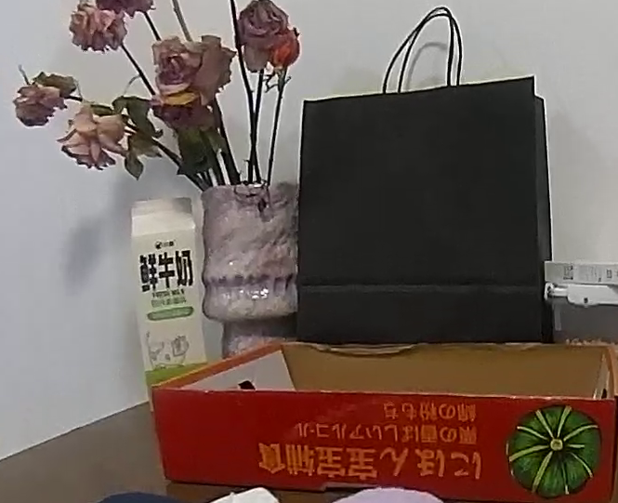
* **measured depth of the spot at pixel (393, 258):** 690 millimetres
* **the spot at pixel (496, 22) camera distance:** 754 millimetres
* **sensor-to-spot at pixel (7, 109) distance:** 1114 millimetres
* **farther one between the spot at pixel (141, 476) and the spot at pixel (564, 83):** the spot at pixel (564, 83)
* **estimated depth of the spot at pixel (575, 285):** 606 millimetres
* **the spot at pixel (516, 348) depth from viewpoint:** 612 millimetres
